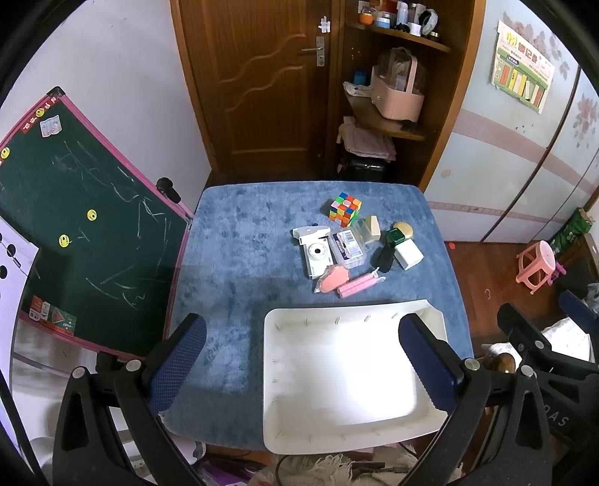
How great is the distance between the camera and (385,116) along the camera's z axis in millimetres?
803

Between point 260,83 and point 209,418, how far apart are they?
1465 millimetres

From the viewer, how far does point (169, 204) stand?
2.120ft

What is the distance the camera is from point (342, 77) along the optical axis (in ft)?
3.276

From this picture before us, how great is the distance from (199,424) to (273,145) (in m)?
1.529

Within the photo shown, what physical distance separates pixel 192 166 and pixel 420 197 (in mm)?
1276

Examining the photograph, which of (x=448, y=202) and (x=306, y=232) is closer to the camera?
(x=306, y=232)

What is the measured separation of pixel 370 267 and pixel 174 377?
1.528 ft

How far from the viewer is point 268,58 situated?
2.999 ft

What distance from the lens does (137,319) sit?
0.466 metres

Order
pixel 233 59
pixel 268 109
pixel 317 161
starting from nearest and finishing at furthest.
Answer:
pixel 233 59 < pixel 268 109 < pixel 317 161

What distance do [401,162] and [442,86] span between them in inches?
19.53

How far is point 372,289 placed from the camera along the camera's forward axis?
46.2 centimetres

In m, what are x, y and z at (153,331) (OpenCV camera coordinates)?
(-0.401, 0.223, 0.510)

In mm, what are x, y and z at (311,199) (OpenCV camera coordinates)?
(30, -132, 595)

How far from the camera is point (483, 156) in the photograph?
0.717m

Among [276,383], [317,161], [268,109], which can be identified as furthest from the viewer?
[317,161]

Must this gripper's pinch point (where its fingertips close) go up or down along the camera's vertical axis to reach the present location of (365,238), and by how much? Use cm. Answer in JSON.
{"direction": "up", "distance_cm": 5.9}

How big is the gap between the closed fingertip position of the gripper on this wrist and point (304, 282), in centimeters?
34.6

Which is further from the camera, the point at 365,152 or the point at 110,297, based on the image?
the point at 365,152

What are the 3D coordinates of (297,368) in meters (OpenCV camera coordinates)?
(-0.005, 0.216, 0.382)

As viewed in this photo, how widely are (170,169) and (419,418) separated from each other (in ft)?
4.508

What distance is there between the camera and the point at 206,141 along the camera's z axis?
1.360m

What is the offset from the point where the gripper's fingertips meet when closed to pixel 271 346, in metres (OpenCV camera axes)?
(-0.049, 0.133, 0.243)

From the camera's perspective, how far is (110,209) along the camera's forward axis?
16.96 inches

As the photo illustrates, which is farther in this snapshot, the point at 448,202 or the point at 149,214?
the point at 448,202

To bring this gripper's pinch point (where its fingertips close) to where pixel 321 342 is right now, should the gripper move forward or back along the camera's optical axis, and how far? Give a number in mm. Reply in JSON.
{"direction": "forward", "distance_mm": 277}
